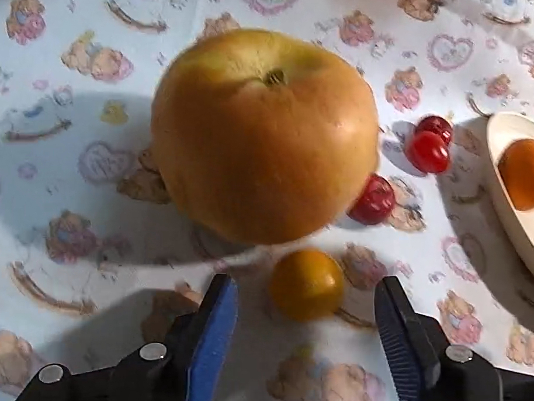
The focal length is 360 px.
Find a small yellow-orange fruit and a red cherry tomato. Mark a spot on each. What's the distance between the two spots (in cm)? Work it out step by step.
Small yellow-orange fruit: at (306, 284), depth ≈ 12.2 cm
Red cherry tomato: at (373, 201), depth ≈ 16.8 cm
Offset across the image ≈ 4.2 cm
Depth offset = 16.8 − 12.2 = 4.6 cm
Distance = √(offset across the image² + depth offset²) = √(4.2² + 4.6²) = 6.2 cm
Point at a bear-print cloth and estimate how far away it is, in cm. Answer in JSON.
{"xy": [13, 35], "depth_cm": 15.2}
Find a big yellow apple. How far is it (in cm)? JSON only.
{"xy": [264, 134], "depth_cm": 9.4}
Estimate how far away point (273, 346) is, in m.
0.128
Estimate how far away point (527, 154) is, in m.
0.195
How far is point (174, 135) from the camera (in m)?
0.100
